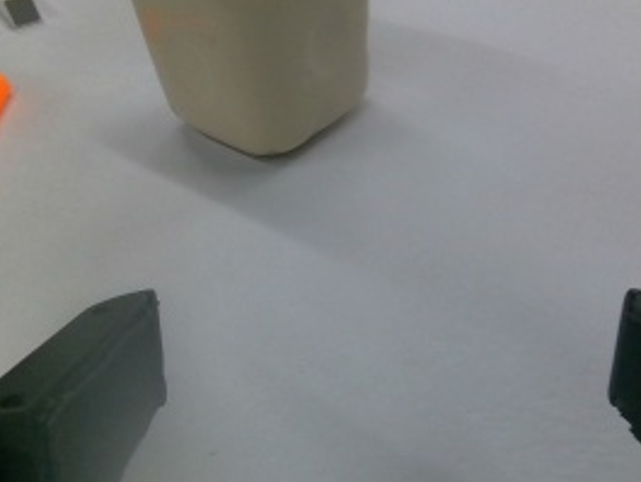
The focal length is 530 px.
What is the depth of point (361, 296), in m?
0.185
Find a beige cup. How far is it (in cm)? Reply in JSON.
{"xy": [257, 49], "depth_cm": 19.6}
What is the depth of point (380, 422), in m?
0.154
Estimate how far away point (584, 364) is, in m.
0.162
